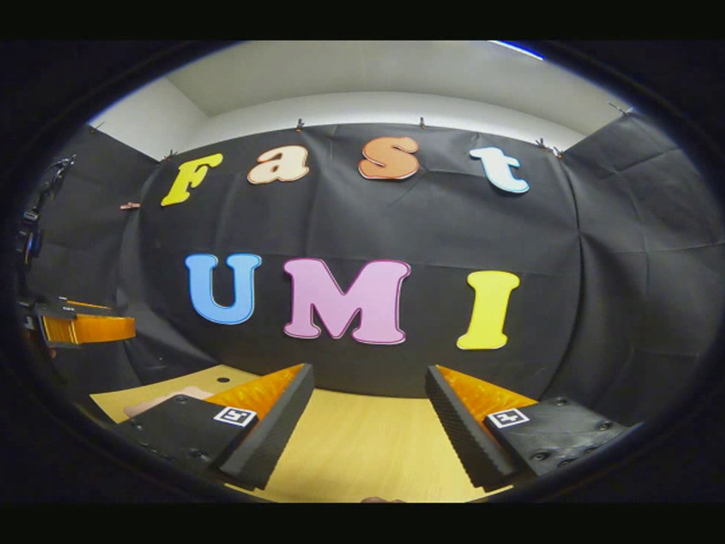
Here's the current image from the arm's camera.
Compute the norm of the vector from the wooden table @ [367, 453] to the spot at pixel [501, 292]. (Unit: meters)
Roughly 0.661 m in a straight line.
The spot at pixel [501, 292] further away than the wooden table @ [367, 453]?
Yes
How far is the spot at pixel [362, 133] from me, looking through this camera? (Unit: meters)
About 0.686 m.
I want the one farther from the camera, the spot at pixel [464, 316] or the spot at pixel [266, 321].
I'd go with the spot at pixel [266, 321].
